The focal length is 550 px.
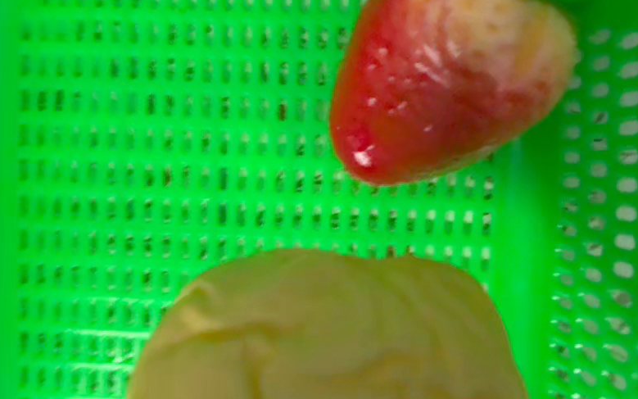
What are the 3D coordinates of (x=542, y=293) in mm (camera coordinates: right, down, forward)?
(75, 30, 185)

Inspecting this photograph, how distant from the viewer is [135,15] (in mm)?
196

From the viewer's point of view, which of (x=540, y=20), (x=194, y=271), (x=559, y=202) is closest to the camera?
(x=540, y=20)

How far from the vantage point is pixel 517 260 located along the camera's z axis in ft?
0.625

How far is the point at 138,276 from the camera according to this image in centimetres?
20.0

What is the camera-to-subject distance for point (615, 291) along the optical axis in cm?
15.4

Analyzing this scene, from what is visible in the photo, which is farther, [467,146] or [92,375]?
[92,375]

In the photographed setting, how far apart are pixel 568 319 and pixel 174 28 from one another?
0.530ft

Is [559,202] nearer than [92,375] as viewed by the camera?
Yes

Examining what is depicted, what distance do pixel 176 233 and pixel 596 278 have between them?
0.138m

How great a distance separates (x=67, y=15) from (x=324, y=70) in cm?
9.3

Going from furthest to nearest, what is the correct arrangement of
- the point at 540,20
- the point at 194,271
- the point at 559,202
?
1. the point at 194,271
2. the point at 559,202
3. the point at 540,20

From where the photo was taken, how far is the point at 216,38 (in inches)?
7.64

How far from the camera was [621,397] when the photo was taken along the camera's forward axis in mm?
150

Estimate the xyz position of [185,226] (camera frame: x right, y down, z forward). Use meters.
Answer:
(-0.048, 0.009, 0.198)

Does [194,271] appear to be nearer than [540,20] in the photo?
No

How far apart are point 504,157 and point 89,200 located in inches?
5.78

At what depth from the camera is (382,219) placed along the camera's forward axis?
0.635 ft

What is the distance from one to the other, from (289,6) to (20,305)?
0.461 feet

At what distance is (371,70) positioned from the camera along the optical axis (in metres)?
0.153

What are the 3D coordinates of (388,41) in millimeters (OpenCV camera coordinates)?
(19, -40, 147)

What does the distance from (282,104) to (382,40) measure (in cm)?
5.6

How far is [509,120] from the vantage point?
0.145m
